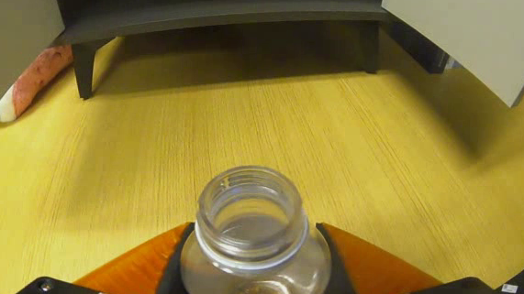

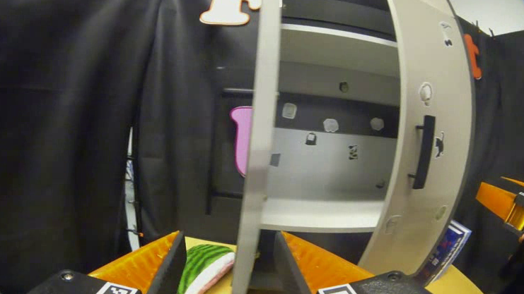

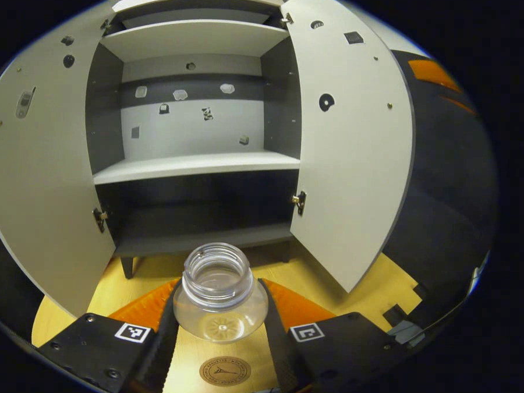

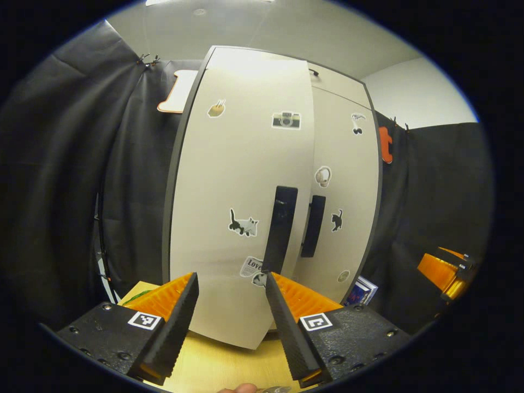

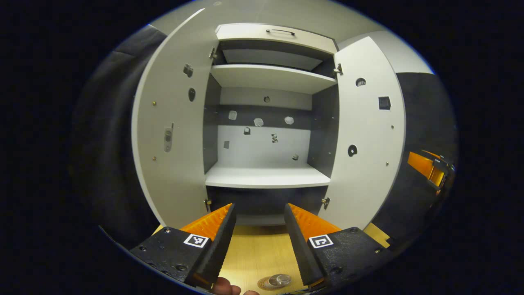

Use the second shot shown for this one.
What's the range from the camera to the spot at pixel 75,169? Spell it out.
Forty-two centimetres.
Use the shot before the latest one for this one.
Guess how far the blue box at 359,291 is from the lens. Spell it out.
Forty-one centimetres.
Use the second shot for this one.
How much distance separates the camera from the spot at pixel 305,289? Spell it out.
Eight centimetres.
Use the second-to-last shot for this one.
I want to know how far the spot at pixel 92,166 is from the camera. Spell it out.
Forty-one centimetres.
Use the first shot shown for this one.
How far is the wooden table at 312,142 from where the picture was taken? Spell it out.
Thirty-one centimetres.
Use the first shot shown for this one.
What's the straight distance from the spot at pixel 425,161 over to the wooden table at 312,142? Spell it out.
Thirteen centimetres.
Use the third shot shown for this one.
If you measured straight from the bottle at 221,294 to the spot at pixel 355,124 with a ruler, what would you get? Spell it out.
Twenty-nine centimetres.
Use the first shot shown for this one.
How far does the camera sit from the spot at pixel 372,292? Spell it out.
Nine centimetres.
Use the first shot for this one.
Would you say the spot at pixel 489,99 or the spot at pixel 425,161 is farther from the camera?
The spot at pixel 489,99.
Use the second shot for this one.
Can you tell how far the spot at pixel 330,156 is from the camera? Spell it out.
Sixty-nine centimetres.
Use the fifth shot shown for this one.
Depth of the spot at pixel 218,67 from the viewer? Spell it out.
Thirty-five centimetres.
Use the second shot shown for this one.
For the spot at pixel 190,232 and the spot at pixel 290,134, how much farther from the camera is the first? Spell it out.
Sixteen centimetres.
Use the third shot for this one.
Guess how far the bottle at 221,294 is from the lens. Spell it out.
Nine centimetres.
